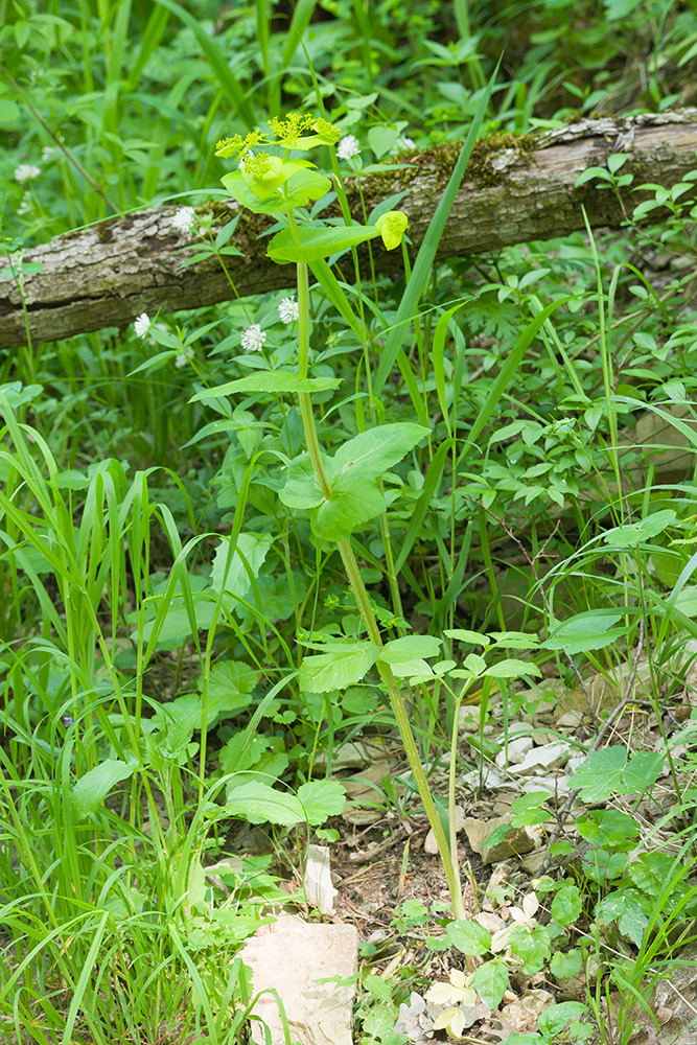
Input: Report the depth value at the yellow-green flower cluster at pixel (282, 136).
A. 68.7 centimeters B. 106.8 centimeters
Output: A.
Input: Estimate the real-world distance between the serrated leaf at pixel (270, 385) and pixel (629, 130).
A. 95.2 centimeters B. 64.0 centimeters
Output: B.
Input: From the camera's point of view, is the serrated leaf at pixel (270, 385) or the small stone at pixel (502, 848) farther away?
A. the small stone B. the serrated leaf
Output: A.
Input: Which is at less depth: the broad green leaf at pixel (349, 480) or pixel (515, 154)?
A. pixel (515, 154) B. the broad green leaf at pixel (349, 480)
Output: B.
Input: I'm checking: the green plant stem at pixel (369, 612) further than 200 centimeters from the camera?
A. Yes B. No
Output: B.
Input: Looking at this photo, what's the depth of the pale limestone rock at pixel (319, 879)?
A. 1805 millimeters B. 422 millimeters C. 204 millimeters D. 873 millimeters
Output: D.
